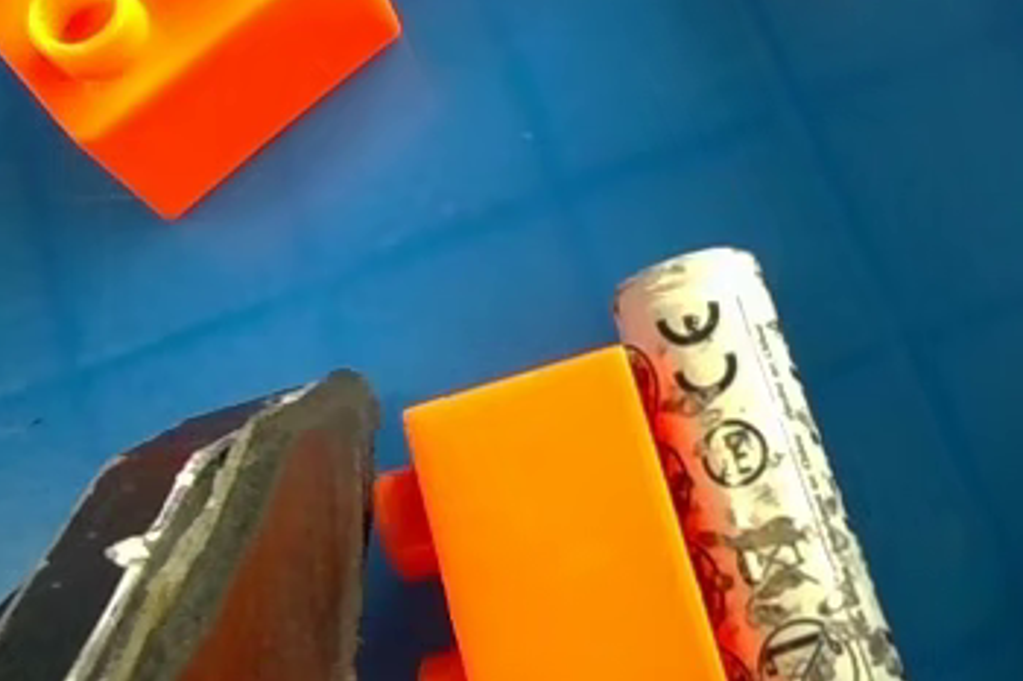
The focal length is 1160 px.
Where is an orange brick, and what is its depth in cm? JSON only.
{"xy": [562, 568], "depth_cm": 8.8}
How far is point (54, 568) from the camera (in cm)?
6.5
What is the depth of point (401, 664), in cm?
10.1
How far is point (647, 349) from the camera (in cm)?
9.6
